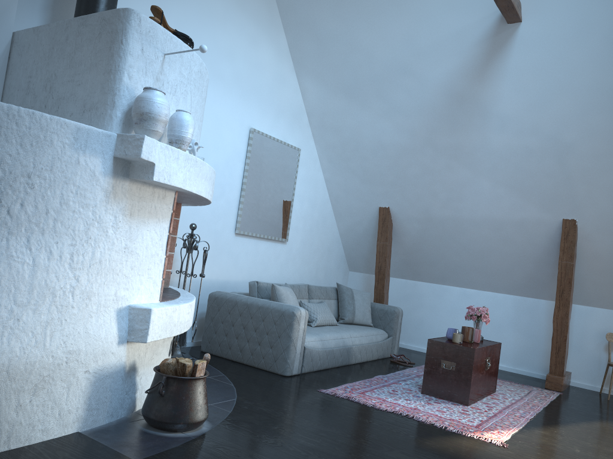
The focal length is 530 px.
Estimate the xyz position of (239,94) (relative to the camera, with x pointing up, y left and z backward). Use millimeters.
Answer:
(1458, 721, -5735)

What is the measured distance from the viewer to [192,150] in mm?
3369

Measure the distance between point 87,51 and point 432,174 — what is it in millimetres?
4289

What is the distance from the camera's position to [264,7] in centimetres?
594

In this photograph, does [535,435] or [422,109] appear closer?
[535,435]

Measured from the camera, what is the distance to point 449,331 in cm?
490

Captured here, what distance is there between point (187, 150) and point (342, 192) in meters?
4.08

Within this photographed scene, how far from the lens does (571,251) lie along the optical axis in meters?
5.75

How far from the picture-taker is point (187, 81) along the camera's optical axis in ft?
11.3

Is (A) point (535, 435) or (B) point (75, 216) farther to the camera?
(A) point (535, 435)

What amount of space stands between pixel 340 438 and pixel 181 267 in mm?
2433

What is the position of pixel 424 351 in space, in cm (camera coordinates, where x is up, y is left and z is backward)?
(-167, -161, -726)

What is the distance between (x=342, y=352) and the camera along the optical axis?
17.8 feet

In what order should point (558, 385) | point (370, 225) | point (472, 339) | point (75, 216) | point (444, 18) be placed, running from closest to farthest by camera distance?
point (75, 216)
point (472, 339)
point (444, 18)
point (558, 385)
point (370, 225)

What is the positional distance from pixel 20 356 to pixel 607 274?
5794 mm

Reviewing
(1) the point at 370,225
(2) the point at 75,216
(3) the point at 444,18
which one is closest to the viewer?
(2) the point at 75,216

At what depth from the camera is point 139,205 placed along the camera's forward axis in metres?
3.09

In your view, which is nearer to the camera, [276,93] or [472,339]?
[472,339]

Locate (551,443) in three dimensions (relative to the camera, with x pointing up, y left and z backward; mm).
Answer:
(-1514, -1729, -3754)

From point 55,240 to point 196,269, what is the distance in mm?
2779

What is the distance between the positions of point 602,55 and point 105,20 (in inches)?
164

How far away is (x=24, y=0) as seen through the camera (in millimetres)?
3800

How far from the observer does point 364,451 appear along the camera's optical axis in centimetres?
306
